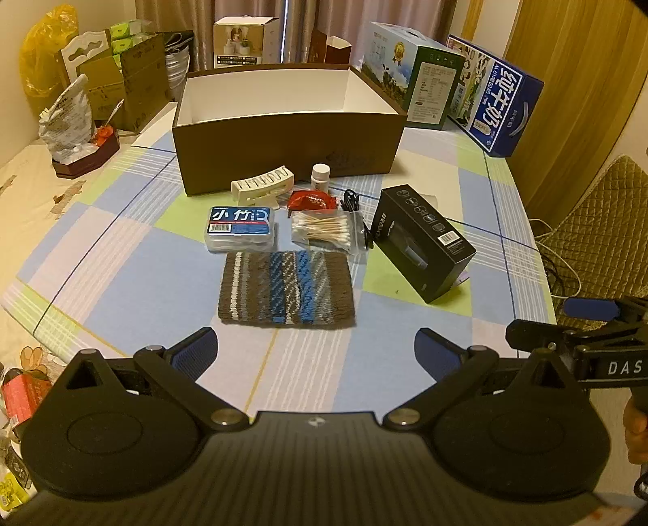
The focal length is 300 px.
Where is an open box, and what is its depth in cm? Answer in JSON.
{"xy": [284, 150], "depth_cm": 41.1}
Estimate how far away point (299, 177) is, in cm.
46.1
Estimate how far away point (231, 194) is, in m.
0.436
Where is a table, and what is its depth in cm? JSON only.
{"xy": [121, 258], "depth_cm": 33.9}
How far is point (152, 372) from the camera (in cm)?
7.4
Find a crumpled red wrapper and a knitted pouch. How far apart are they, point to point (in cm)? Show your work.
Crumpled red wrapper: at (312, 201), depth: about 40.6 cm
Knitted pouch: at (287, 287), depth: about 31.5 cm
Offset across the image: about 11.1 cm
Depth offset = 40.6 - 31.5 = 9.1 cm
Straight-line distance = sqrt(offset across the image^2 + depth offset^2) = sqrt(11.1^2 + 9.1^2) = 14.4 cm
